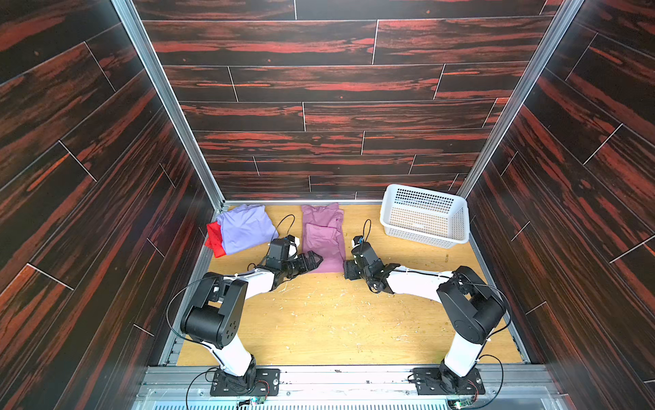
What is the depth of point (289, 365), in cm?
79.2
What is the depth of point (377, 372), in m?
0.785
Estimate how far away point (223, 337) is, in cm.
46.8
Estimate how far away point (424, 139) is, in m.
0.986
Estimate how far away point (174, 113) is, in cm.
88.1
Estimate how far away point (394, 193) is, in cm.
117.8
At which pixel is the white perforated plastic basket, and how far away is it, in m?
(427, 217), 1.161 m
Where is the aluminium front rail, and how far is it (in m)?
(304, 387), 0.747 m
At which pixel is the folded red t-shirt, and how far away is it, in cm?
(214, 239), 105.7 cm
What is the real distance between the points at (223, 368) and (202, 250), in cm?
63.6
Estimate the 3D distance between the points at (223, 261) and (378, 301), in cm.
62.2
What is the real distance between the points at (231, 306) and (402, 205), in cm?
93.5
